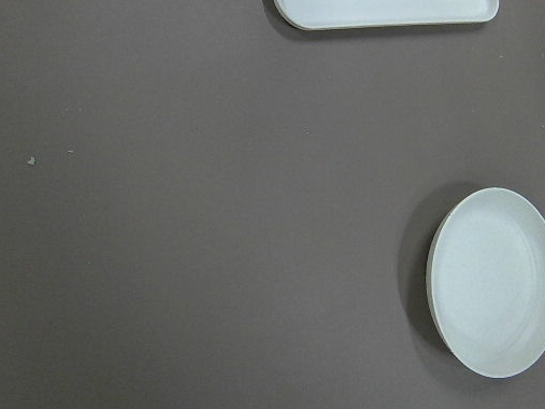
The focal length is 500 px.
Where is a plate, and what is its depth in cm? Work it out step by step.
Position in the image: (493, 280)
Edge pixels: (494, 188), (494, 377)
Size in pixels = 377 - 188 = 189 px
Real size: about 19.7 cm
Distance from the camera = focal length * real size / size in pixels = 500 * 19.7 / 189 = 52.1 cm
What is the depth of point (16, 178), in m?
0.365
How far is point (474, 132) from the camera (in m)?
0.575
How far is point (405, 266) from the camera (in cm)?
51.2
